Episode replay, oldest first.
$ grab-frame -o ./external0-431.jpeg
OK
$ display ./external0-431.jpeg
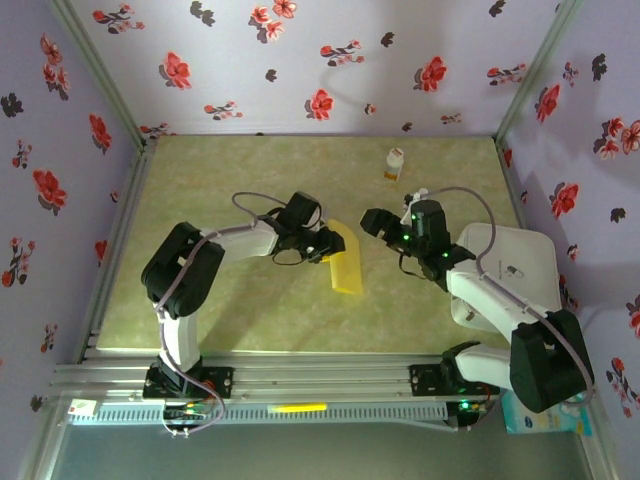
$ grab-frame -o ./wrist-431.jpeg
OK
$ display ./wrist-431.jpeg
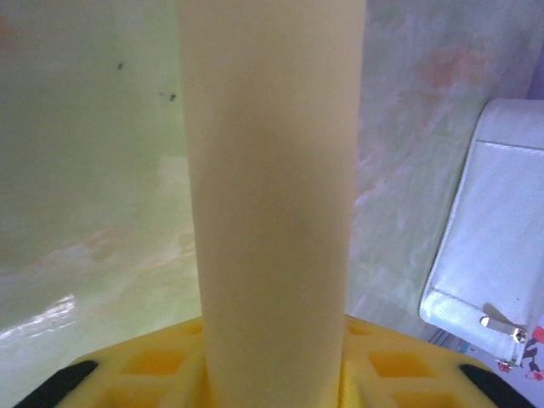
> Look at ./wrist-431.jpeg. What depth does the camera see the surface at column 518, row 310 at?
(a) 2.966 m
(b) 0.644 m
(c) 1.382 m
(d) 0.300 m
(d)
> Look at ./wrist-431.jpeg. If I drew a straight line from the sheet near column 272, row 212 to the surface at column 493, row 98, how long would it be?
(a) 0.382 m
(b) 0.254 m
(a)
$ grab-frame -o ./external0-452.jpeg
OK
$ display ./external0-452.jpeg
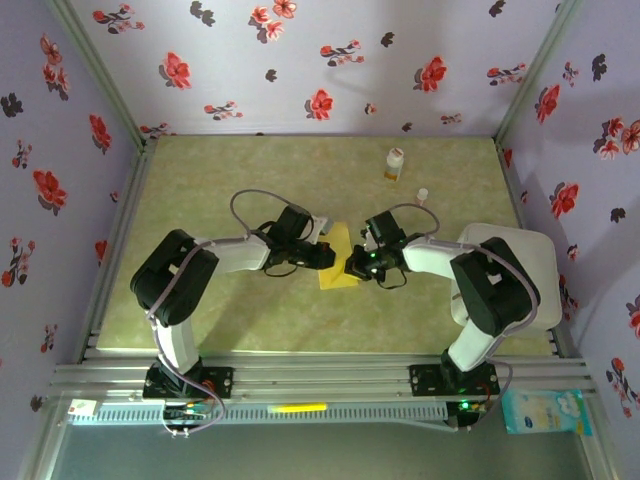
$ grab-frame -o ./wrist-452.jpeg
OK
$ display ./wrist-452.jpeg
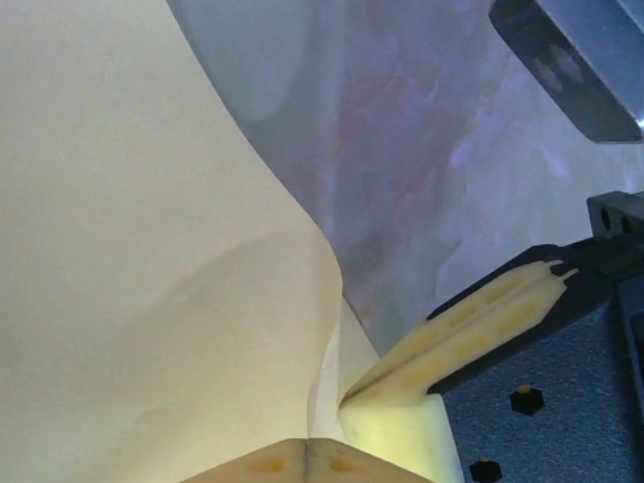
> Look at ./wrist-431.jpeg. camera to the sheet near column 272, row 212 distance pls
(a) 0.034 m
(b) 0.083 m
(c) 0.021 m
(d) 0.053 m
(d)
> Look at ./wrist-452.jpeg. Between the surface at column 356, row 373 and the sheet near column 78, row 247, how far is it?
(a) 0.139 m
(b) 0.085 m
(b)
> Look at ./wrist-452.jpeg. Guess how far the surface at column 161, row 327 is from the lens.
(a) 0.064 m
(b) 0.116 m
(b)
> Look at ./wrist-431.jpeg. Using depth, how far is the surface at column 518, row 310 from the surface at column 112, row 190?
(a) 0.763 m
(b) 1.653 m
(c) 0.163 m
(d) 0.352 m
(d)
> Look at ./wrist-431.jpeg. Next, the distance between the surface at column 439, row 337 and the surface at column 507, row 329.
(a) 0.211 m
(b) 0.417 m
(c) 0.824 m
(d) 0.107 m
(a)
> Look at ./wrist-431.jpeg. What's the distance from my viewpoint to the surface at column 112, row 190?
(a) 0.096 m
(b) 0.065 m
(a)
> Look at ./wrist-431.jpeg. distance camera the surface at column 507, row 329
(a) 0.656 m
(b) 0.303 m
(b)
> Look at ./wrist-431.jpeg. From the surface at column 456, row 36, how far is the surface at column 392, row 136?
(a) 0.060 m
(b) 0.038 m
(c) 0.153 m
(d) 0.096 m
(d)
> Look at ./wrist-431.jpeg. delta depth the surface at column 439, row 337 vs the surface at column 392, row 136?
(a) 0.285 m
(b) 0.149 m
(a)
